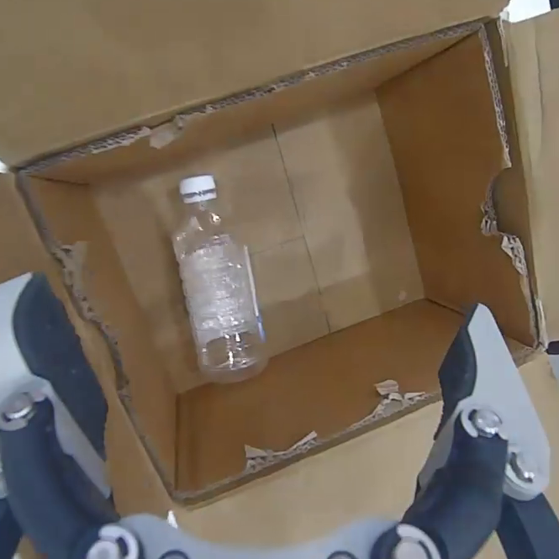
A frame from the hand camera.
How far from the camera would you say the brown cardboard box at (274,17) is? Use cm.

around 18.6 cm

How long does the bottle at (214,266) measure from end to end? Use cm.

around 18.6 cm

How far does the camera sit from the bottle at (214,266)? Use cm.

around 36.0 cm

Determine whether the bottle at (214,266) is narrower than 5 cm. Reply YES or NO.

NO

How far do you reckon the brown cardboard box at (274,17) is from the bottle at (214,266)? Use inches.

around 8.3 in

